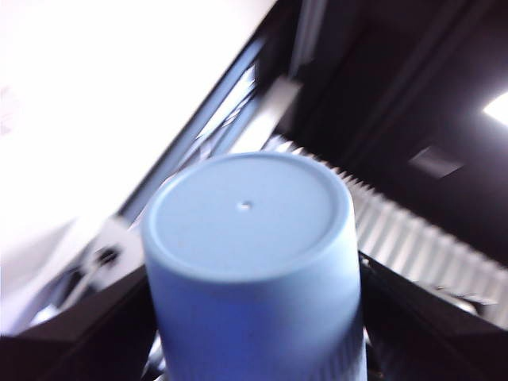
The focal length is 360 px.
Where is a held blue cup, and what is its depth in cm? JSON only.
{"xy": [254, 262], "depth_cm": 8.1}
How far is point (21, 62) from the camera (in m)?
0.76
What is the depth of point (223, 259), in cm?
8.2
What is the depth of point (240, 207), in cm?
9.4
